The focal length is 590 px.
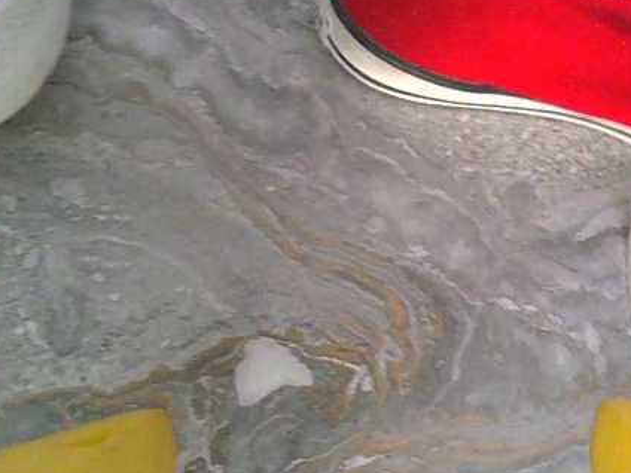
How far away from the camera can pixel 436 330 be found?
179mm

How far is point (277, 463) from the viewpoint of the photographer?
168 millimetres

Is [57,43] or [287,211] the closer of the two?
[57,43]

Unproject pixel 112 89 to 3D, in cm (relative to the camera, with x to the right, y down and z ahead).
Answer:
(-6.0, -4.4, 17.8)

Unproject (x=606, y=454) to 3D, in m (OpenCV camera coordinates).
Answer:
(0.044, 0.033, 0.086)

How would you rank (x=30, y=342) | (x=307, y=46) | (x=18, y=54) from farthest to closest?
(x=307, y=46) > (x=30, y=342) > (x=18, y=54)

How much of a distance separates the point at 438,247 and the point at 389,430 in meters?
0.06

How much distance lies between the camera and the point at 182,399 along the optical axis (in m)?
0.17

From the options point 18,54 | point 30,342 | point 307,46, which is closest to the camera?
point 18,54

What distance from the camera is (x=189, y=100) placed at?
18.0 cm

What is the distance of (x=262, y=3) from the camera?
0.617 feet

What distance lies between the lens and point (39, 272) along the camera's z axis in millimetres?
167

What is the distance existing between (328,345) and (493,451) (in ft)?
0.20

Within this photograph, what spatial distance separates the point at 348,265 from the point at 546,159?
3.09 inches

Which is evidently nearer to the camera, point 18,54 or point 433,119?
point 18,54

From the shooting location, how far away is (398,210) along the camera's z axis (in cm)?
18.3

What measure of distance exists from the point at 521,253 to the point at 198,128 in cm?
11.0

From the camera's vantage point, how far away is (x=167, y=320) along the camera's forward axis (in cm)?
17.0

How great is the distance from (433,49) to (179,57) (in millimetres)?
78

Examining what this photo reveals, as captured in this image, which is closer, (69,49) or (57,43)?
(57,43)

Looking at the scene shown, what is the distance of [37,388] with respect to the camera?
0.16 meters

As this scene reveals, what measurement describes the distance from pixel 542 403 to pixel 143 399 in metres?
0.12

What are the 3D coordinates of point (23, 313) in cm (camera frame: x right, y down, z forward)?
(-7.9, 2.1, 16.5)
